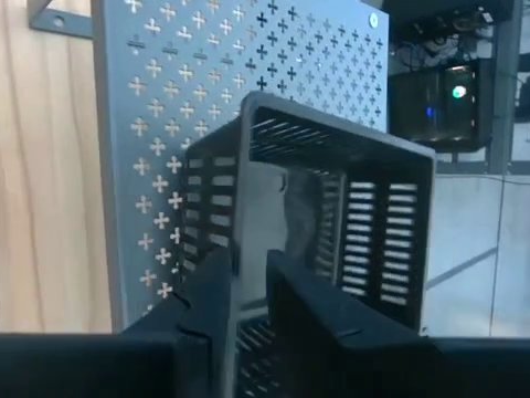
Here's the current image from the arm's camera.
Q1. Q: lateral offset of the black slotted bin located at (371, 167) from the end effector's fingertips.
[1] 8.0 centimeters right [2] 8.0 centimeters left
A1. [1]

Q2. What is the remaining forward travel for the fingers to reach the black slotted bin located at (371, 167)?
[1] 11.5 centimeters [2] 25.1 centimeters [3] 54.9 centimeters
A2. [1]

